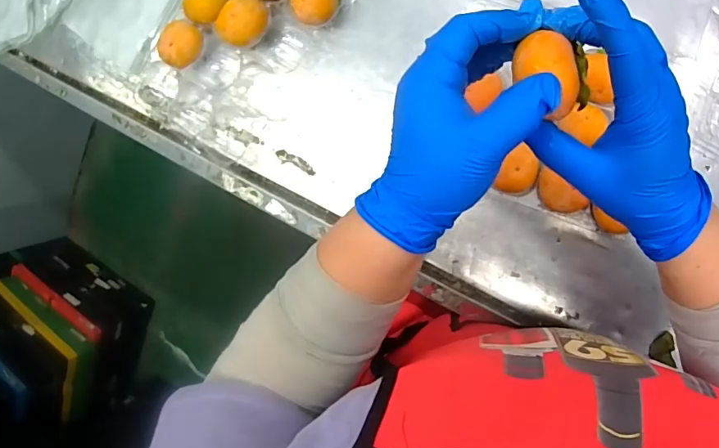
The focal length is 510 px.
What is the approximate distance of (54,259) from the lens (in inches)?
52.49

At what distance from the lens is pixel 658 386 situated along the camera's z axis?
0.223 metres

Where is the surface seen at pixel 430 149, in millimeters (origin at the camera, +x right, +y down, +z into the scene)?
(37, -39, 262)

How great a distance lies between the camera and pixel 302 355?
31.8 cm

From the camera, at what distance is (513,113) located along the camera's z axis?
24.0 centimetres

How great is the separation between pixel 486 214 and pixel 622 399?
0.904 ft

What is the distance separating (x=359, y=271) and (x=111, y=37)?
45.5 centimetres

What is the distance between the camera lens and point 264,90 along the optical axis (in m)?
0.500

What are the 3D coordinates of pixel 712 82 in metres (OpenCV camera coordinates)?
(0.338, -0.145, 0.388)

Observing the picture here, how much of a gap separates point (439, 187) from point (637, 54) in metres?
0.125

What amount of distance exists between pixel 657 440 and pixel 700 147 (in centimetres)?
34.0

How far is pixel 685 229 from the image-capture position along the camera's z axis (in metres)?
0.243

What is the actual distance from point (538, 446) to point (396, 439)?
0.063 m

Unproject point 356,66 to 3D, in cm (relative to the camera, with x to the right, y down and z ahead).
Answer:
(-0.4, -15.5, 48.0)

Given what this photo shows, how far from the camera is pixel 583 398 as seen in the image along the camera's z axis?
219 millimetres

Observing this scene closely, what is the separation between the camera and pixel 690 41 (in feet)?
1.258

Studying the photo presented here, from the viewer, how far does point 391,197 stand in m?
0.278

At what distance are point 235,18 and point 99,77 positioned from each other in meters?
0.218
